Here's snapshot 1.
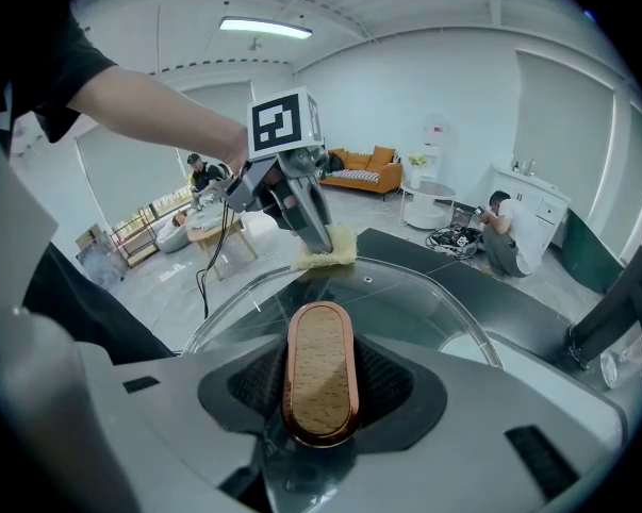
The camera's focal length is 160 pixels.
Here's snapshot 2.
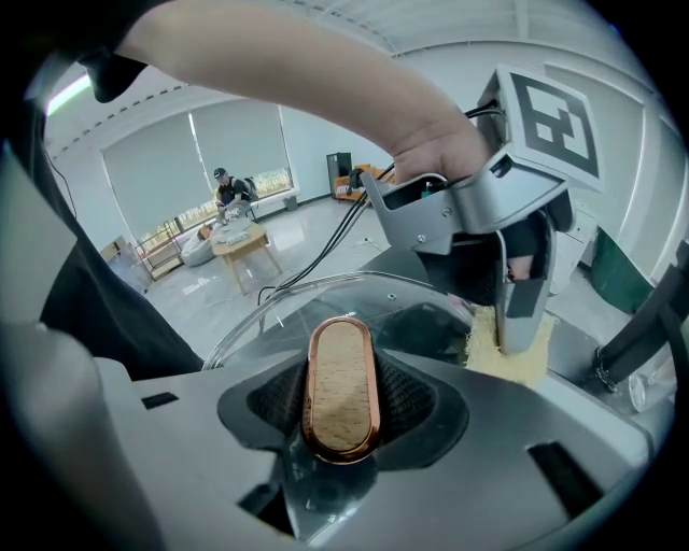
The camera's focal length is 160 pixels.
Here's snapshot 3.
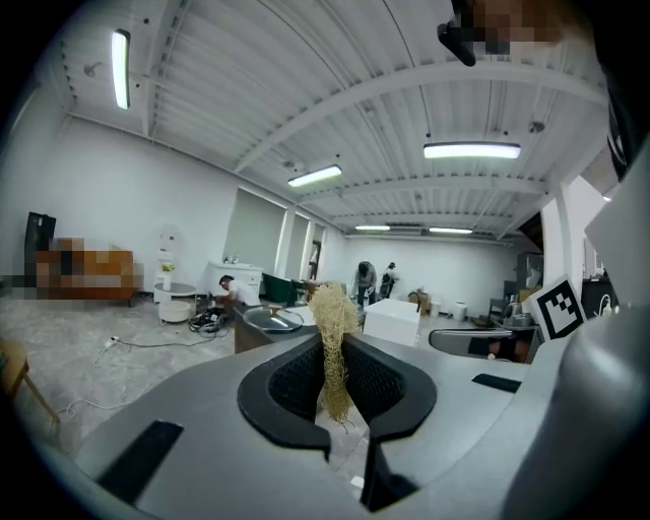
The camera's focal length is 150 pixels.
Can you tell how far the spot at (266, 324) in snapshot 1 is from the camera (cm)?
16.7 centimeters

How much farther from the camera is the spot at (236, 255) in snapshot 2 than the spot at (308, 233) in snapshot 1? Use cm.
103.9 centimeters

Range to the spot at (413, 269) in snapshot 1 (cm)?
21.3 centimeters

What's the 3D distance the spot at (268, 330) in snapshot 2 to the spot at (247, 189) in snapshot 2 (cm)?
321.0 centimeters

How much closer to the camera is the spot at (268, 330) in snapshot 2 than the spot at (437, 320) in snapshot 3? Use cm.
362.7 centimeters

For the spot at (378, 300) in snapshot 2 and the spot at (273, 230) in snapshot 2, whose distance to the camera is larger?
The spot at (273, 230) in snapshot 2

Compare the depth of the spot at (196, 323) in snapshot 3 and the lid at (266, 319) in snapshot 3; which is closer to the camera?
The lid at (266, 319) in snapshot 3

